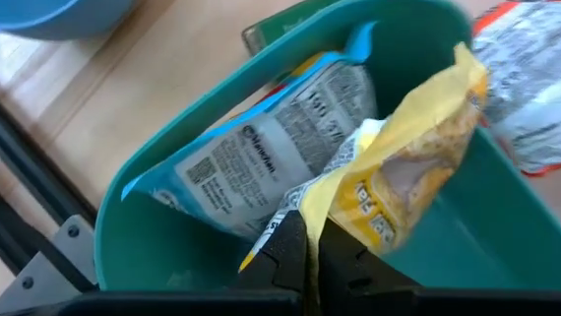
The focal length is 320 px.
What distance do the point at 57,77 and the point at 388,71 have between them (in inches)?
10.61

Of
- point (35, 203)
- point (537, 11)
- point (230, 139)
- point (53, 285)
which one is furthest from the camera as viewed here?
point (35, 203)

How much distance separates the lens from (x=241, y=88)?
0.135m

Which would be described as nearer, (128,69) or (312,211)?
(312,211)

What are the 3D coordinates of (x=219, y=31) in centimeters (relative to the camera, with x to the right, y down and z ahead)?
(-4.9, -10.2, 25.7)

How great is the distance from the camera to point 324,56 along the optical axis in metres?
0.132

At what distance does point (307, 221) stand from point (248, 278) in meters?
0.034

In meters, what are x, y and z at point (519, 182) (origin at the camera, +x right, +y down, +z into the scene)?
(0.117, 0.012, 0.158)

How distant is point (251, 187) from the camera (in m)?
0.139

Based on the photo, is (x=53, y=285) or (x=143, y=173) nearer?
(x=143, y=173)

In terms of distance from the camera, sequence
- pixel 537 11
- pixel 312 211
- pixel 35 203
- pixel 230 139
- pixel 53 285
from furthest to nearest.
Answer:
pixel 35 203, pixel 53 285, pixel 537 11, pixel 230 139, pixel 312 211

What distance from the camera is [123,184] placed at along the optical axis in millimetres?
135

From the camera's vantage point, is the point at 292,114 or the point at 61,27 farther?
the point at 61,27

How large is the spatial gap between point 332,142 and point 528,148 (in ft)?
0.473

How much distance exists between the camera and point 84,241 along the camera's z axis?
23.4cm

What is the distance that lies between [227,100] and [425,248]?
0.587ft

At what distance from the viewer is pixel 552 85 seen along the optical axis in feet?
0.635

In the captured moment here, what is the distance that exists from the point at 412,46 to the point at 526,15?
0.110 meters

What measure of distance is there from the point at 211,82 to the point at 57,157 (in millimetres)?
148

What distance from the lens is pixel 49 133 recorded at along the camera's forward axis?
0.267 m

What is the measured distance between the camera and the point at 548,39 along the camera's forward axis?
194 millimetres

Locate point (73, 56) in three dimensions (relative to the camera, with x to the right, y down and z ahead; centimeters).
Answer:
(-17.8, -8.7, 26.8)

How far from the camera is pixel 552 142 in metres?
0.194
